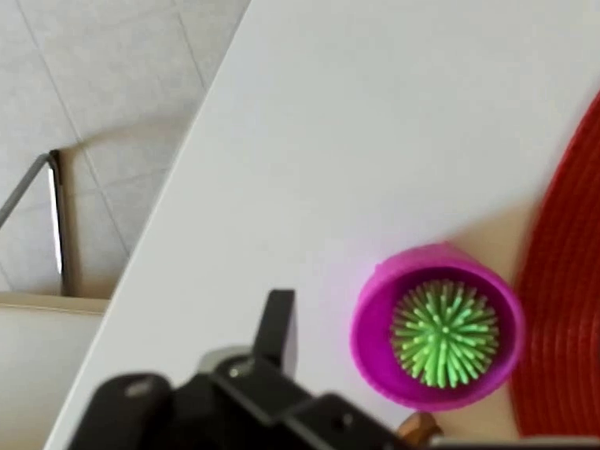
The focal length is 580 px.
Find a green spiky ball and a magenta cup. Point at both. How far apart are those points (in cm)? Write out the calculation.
Green spiky ball: pixel (443, 340), depth ≈ 19.4 cm
Magenta cup: pixel (436, 261), depth ≈ 18.5 cm
Difference in the image plane ≈ 2.7 cm
Depth difference = 19.4 - 18.5 = 0.9 cm
Total distance = √(difference in the image plane² + depth difference²) = √(2.7² + 0.9²) = 2.8 cm
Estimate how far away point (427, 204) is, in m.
0.209
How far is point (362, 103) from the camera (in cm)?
19.7
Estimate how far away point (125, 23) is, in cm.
90.8
